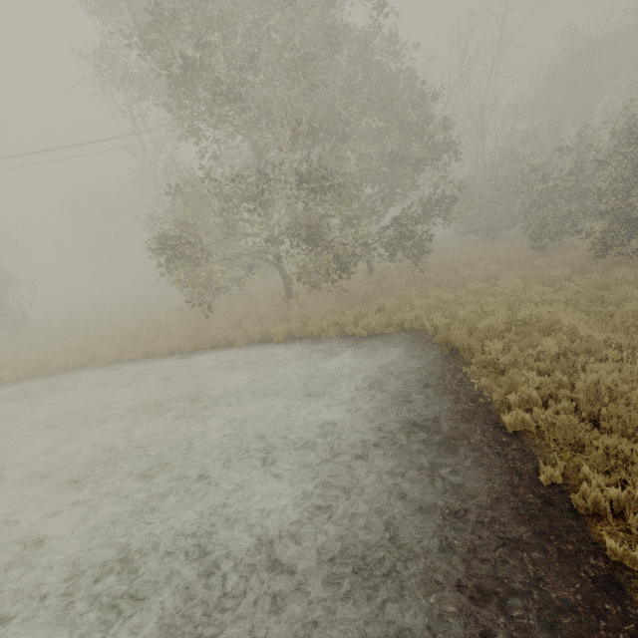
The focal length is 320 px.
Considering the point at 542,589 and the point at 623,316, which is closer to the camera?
the point at 542,589

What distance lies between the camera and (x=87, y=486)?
6480mm

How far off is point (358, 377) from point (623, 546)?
5.60m

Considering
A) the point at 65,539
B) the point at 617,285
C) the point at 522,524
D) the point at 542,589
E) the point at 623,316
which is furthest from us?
the point at 617,285

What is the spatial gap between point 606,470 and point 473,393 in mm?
2466

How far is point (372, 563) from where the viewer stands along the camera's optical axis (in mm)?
3828

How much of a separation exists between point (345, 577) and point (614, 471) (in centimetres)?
382

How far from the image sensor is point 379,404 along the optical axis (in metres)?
7.01

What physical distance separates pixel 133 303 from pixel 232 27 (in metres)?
24.6

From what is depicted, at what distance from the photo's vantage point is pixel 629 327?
7438 mm

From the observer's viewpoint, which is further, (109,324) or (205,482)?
(109,324)

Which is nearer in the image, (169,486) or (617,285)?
(169,486)

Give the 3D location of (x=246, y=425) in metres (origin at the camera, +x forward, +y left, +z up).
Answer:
(7.38, 1.67, -2.45)

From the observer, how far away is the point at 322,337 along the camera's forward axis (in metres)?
11.6

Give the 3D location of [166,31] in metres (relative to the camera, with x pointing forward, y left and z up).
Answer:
(9.25, 4.41, 8.34)

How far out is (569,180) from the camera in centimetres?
1495

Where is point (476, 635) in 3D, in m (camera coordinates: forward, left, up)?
(3.00, -1.48, -2.98)

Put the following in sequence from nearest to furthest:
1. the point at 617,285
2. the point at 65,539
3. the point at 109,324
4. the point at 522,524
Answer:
the point at 522,524 → the point at 65,539 → the point at 617,285 → the point at 109,324

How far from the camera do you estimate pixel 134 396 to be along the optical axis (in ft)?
33.9

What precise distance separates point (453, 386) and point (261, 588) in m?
5.17

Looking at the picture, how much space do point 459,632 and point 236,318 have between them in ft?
41.0

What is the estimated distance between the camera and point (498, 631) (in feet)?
9.83

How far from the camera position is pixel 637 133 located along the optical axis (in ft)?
34.5
